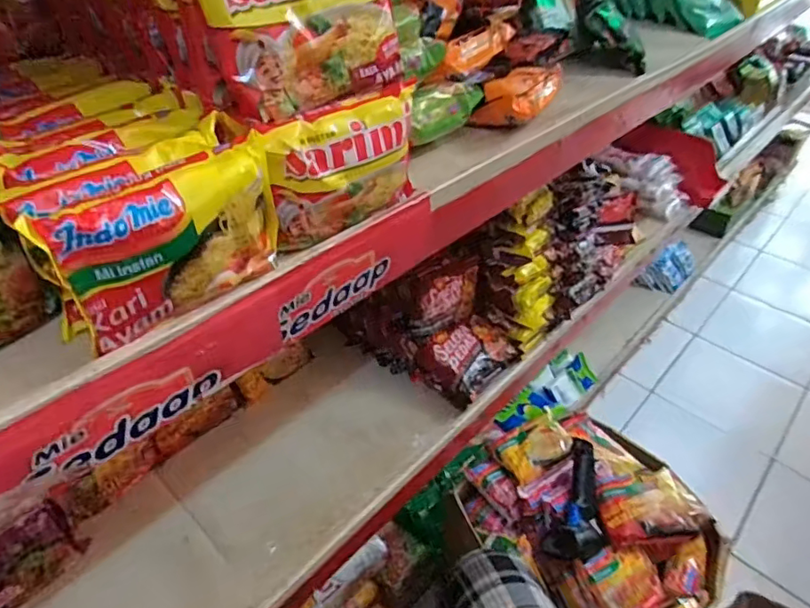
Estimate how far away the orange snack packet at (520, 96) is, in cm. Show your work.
Opposite edges: (469, 124), (560, 66)
Physical size ≈ 11.5 cm
Apparent size = √((560 − 469)² + (124 − 66)²) = 108 px
Focal length ≈ 540 px
Depth = focal length × physical size / apparent size = 540 × 11.5 / 108 = 57.5 cm
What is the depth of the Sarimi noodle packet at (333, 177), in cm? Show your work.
Opposite edges: (253, 139), (415, 88)
Physical size ≈ 12.1 cm
Apparent size = √((415 − 253)² + (139 − 88)²) = 170 px
Depth = focal length × physical size / apparent size = 540 × 12.1 / 170 = 38.4 cm
